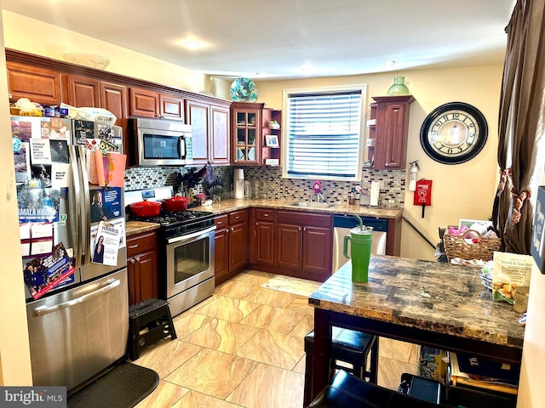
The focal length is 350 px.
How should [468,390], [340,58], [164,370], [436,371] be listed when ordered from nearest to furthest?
[468,390] < [436,371] < [164,370] < [340,58]

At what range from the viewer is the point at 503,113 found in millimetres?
2467

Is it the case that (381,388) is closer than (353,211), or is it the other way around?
(381,388)

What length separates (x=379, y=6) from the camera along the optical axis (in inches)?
96.0

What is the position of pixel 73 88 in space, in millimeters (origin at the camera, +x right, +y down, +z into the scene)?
(-1534, -890, 2723)

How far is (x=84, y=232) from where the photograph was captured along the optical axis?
2217mm

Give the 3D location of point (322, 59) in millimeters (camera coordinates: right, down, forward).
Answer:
(535, -1558, 3789)

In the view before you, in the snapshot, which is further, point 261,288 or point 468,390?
point 261,288

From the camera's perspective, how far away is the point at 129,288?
294 cm

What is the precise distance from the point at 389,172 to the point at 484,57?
5.08ft

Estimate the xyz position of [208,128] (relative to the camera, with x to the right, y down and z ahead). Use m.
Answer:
(-0.77, -0.90, 4.21)

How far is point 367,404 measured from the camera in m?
1.29

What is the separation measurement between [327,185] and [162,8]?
3.03 meters

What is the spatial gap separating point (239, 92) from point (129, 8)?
2220 millimetres

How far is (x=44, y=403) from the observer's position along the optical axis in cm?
189

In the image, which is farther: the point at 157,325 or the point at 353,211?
the point at 353,211

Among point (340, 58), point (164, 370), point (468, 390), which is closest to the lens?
point (468, 390)

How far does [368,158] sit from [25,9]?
145 inches

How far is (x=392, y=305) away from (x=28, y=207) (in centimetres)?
192

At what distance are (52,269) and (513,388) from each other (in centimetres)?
231

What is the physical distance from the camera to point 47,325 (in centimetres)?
209

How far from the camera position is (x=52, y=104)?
2604mm

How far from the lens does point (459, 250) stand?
2.48 metres
